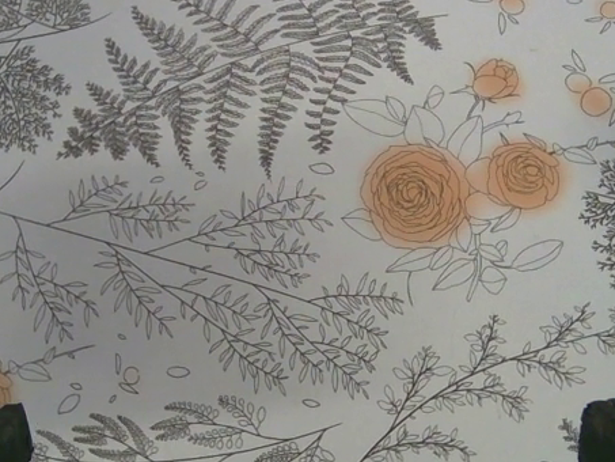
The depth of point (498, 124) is 225 millimeters.
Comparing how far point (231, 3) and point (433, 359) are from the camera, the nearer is point (433, 359).
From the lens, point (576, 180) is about 219 millimeters away.
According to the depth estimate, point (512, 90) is 229 millimeters from the camera.
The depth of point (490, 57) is 233 millimeters.
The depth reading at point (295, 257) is 213 millimeters.
